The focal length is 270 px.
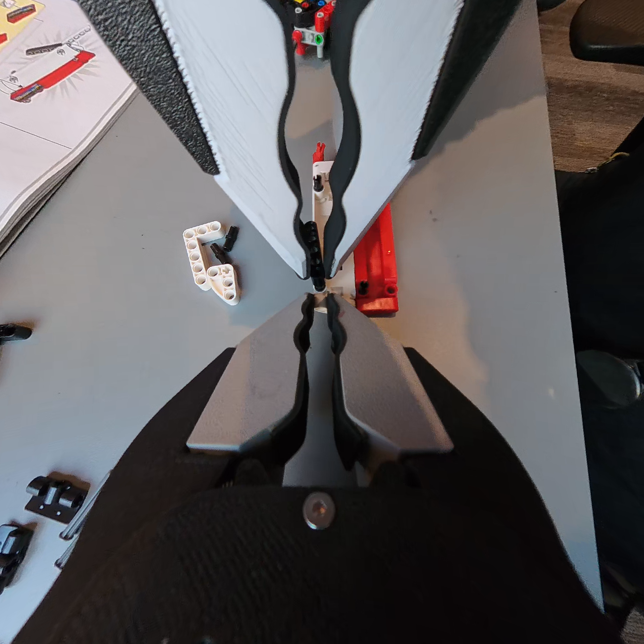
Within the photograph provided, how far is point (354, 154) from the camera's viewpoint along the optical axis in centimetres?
8.3

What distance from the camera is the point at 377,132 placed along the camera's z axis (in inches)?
3.00

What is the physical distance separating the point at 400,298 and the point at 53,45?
337mm

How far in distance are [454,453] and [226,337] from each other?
12.8cm

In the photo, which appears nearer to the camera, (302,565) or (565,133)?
(302,565)

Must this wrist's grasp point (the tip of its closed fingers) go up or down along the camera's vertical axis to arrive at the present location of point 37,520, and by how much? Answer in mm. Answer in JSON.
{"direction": "down", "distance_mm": 110}

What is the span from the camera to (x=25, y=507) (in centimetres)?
12.8

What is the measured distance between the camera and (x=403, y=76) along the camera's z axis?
66mm

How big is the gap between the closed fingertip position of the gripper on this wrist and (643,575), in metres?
0.254

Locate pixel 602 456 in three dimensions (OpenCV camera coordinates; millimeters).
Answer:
(161, 77, 155)

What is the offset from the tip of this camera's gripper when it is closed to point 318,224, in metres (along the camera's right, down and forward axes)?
(-0.002, -0.044, 0.012)

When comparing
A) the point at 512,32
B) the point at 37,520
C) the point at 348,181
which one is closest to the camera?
the point at 348,181

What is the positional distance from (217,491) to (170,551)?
0.010 metres

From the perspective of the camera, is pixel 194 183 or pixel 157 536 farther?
pixel 194 183

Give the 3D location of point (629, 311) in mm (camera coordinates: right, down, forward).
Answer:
(166, -6, 146)

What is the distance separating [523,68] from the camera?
0.215m

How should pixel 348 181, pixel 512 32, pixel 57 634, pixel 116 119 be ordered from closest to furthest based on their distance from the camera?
pixel 57 634, pixel 348 181, pixel 116 119, pixel 512 32

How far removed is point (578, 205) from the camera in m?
0.191

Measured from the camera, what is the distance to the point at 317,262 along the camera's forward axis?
0.134m

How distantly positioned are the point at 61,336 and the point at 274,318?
0.450 feet

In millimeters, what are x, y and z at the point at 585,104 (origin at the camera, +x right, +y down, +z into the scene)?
(1083, -896, 1111)

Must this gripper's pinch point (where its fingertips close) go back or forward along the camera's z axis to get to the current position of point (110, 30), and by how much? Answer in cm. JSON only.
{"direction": "back", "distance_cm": 9.8}

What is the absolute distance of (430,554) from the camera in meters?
0.045

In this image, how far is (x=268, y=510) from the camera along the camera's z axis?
50 millimetres

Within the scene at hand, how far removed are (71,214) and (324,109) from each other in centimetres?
18.8

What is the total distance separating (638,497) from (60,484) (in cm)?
29.4

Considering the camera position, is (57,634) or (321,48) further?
(321,48)
